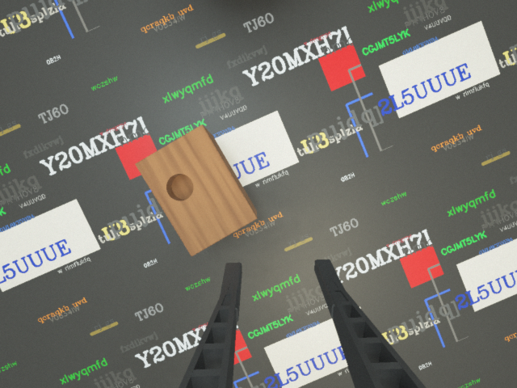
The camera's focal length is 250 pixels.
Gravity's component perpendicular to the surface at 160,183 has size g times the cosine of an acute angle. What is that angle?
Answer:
0 deg
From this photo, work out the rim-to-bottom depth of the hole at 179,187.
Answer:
1 cm
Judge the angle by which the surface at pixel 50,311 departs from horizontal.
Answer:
0 deg
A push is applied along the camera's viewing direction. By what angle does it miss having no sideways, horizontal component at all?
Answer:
4 deg
